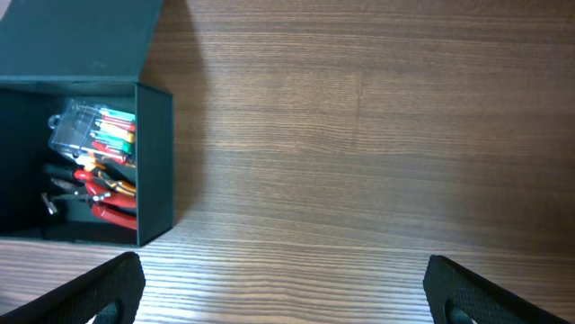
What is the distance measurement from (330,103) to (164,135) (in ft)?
0.694

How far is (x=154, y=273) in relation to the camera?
0.400 meters

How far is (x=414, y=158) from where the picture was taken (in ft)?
1.187

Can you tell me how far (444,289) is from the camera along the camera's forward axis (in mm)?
84

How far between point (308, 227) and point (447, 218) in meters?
0.174

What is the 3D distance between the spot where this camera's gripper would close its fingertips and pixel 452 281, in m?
0.049

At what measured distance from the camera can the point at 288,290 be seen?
15.17 inches

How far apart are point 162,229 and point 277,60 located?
25.7cm

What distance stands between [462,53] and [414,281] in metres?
0.288

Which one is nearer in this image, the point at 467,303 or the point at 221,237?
the point at 467,303

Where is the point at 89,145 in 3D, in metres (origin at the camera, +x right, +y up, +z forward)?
(-0.249, 0.020, 0.368)

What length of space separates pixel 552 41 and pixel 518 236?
23.5cm

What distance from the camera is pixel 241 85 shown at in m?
0.375

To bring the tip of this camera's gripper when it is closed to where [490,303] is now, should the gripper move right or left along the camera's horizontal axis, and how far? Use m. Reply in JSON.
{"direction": "right", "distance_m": 0.047}

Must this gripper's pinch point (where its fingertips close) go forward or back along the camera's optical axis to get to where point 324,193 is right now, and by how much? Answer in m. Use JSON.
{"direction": "forward", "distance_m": 0.279}

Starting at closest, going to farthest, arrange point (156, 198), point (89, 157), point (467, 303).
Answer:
point (467, 303)
point (156, 198)
point (89, 157)

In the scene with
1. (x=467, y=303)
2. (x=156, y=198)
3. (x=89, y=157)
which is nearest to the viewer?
(x=467, y=303)

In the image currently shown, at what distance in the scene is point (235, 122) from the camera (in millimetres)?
378

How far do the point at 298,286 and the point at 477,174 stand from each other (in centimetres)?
26.7

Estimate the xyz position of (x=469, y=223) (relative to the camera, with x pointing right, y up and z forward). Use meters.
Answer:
(0.230, -0.078, 0.361)

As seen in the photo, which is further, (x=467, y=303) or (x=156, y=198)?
(x=156, y=198)

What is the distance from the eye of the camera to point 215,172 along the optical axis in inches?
15.13

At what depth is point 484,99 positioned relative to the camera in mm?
351

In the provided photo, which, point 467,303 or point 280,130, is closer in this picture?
point 467,303

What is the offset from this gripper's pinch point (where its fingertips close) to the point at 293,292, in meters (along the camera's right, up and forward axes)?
(0.012, -0.138, 0.290)

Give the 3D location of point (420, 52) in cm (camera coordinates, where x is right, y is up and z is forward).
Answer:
(16.5, 13.3, 35.4)

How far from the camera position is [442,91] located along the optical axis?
35.4 cm
